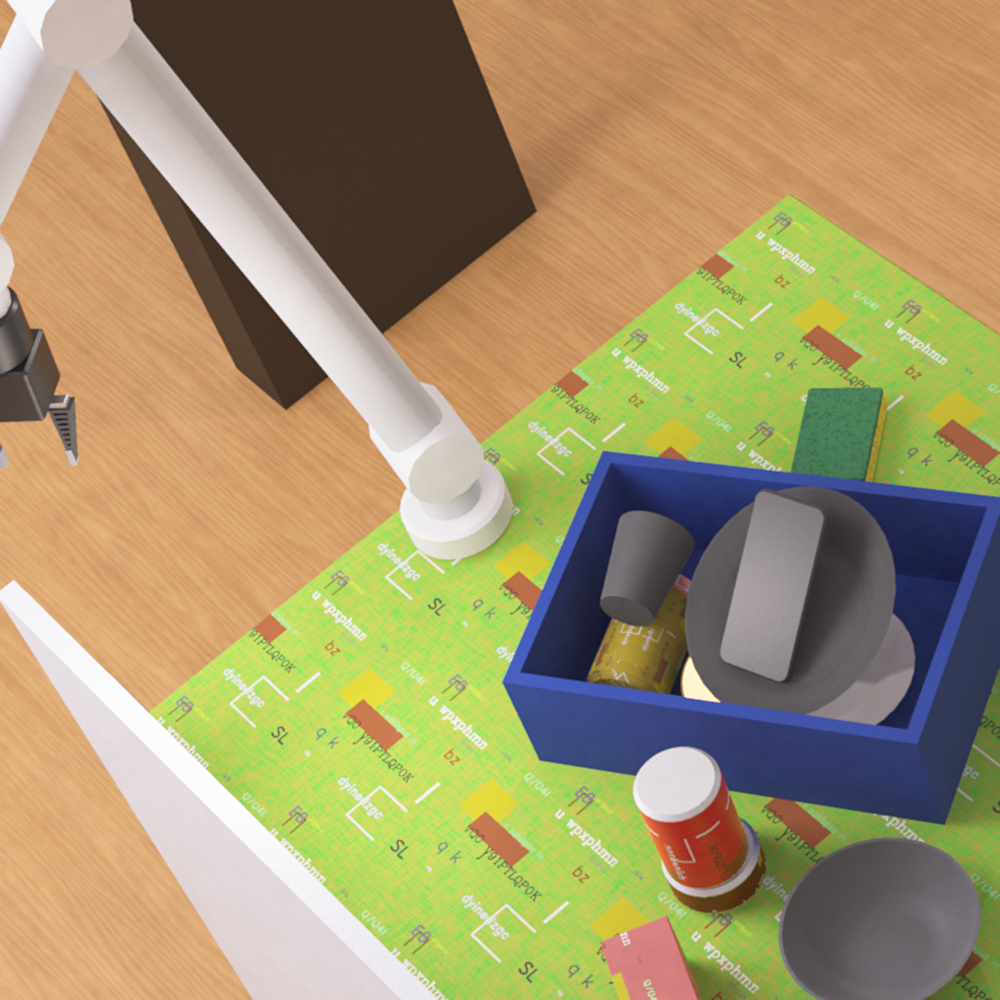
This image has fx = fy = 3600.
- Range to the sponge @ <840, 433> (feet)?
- 10.8 ft.
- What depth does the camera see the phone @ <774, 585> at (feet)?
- 10.1 ft.
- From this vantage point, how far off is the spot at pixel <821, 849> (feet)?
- 10.0 ft.
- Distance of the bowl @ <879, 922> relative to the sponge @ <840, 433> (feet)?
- 1.7 ft.
